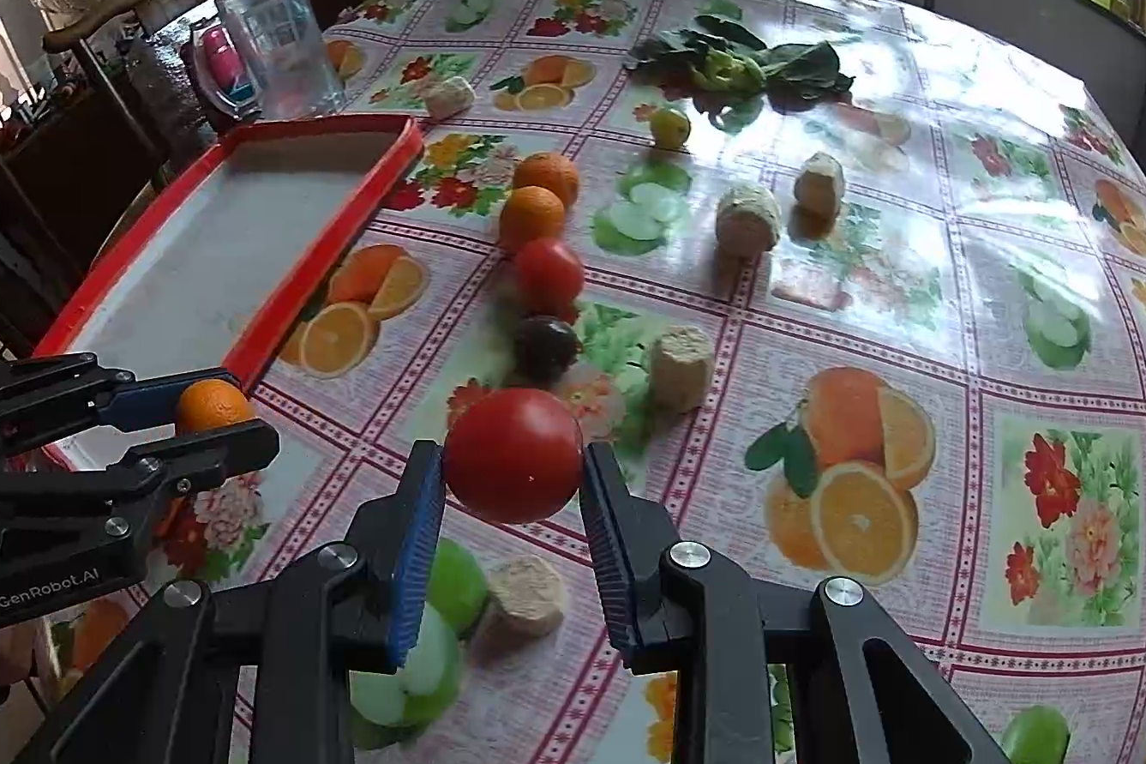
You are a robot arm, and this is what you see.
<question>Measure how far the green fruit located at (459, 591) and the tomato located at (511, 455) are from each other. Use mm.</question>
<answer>approx. 81 mm</answer>
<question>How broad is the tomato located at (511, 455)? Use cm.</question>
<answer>approx. 3.0 cm</answer>
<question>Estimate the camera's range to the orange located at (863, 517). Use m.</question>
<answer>approx. 0.142 m</answer>
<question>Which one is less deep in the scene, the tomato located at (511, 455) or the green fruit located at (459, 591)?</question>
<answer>the tomato</answer>
